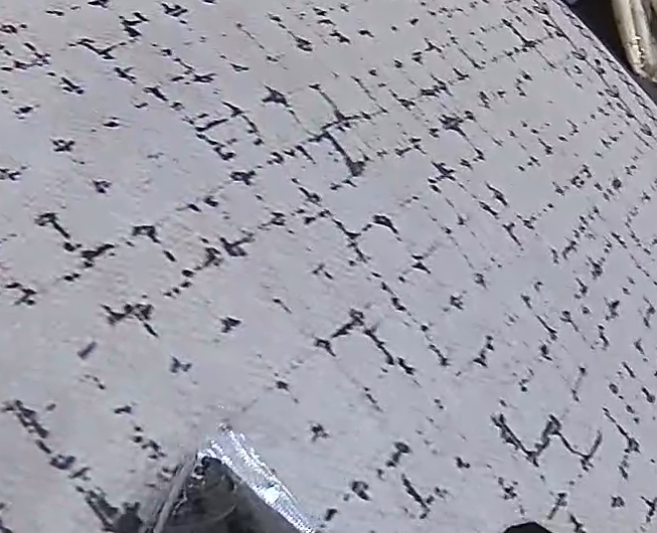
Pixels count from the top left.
Does the gap between the lens and pixel column 367, row 168 exceed 100 millimeters? Answer in JSON. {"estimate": true}
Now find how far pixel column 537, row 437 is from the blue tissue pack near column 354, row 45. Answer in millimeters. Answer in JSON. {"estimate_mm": null}
How far would I have to move to get from pixel column 278, row 83 to pixel column 440, row 46 in a straight line, in millimeters? Answer in JSON. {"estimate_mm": 134}
pixel column 628, row 129 further from lens than the patterned bedspread near column 217, row 159
Answer in JSON. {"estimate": true}
